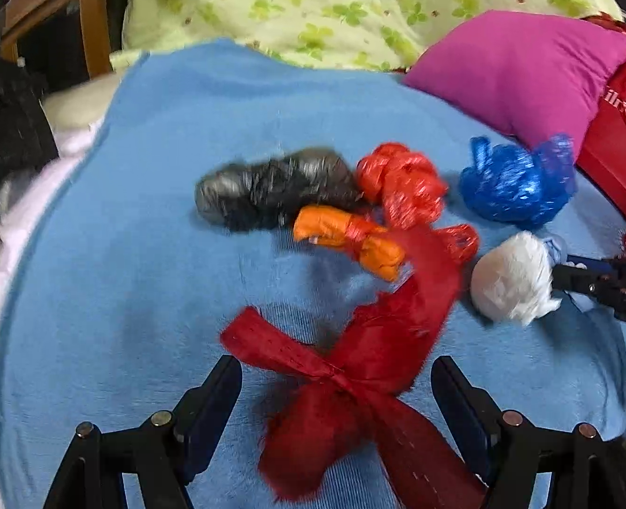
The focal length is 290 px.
Depth of the surface at <101, 173> from the viewer?
1: 4.9 inches
2: 7.3 inches
3: 10.7 inches
=> 3
How much more remote from the camera is the surface at <354, 196> than the surface at <407, 311>?
1: 3.1 inches
2: 1.6 inches
=> 1
Please tell me the depth of the surface at <294, 496> as seen from the camera.
1: 2.4 inches
2: 1.7 inches
3: 3.6 inches
4: 1.1 inches
=> 3
If I'm looking through this camera, how far away is the surface at <373, 341>?
1: 4.5 inches
2: 7.7 inches
3: 13.4 inches
=> 1
Say which is nearer to the lens: the surface at <333, 449> or the surface at <150, 211>.
1: the surface at <150, 211>
2: the surface at <333, 449>
=> 2
What is the Euclidean distance between the surface at <294, 496> and the surface at <407, 311>?
1: 2.3 inches
2: 6.3 inches
3: 10.5 inches
4: 3.8 inches
=> 4
